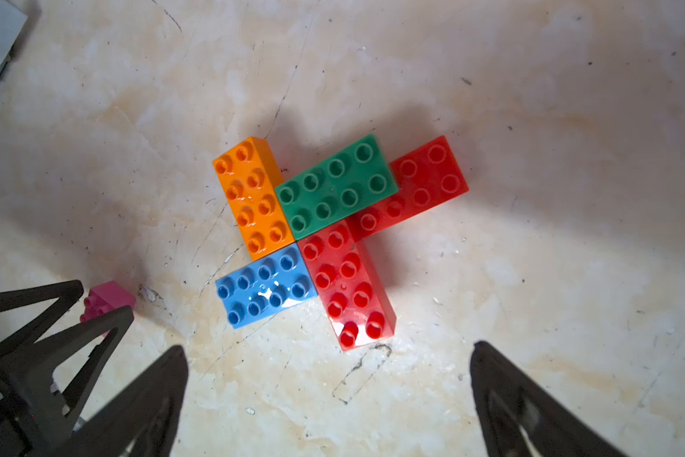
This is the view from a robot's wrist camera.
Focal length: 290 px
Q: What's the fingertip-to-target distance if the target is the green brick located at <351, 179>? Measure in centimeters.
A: 8.6 centimeters
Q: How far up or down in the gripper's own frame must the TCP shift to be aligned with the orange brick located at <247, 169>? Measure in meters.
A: 0.026 meters up
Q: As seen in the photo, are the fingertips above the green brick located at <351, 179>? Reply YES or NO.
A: NO
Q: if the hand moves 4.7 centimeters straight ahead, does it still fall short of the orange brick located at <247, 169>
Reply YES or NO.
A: YES
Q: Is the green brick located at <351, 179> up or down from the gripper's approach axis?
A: up
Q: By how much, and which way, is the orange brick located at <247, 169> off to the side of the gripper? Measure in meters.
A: 0.046 meters left
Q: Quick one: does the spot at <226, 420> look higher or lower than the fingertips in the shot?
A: lower
